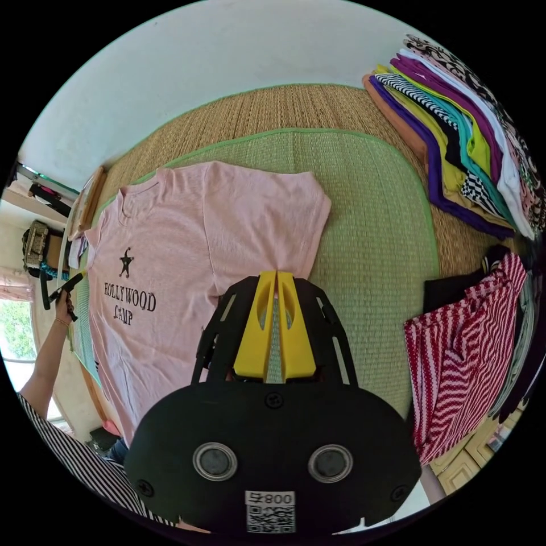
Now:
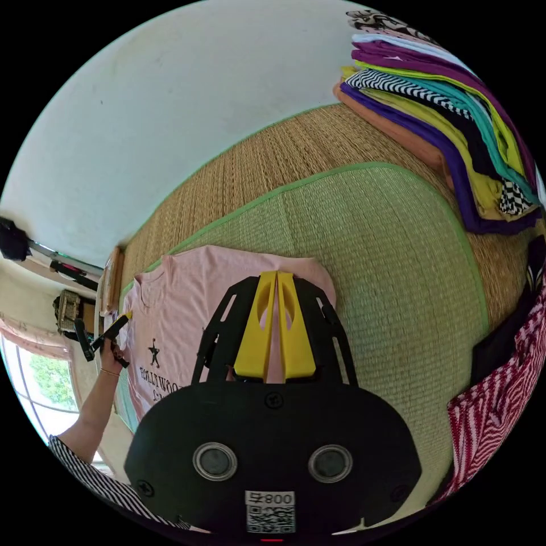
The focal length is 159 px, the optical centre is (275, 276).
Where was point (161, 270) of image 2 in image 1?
[154, 181]
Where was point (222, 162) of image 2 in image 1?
[241, 99]
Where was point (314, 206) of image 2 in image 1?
[316, 148]
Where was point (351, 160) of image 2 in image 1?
[355, 129]
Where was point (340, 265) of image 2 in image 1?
[328, 188]
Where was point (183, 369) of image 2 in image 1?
[158, 273]
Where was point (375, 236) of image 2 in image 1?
[358, 178]
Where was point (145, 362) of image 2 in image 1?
[112, 275]
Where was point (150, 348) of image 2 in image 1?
[122, 258]
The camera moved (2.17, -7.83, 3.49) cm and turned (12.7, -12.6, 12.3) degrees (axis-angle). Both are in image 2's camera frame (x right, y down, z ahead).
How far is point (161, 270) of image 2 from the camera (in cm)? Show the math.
Match in image 1: (154, 181)
Lens distortion: too large to triangulate
Estimated depth ≈ 31.4 cm
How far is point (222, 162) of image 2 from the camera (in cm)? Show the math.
Match in image 1: (241, 99)
Lens distortion: too large to triangulate
Estimated depth ≈ 31.3 cm
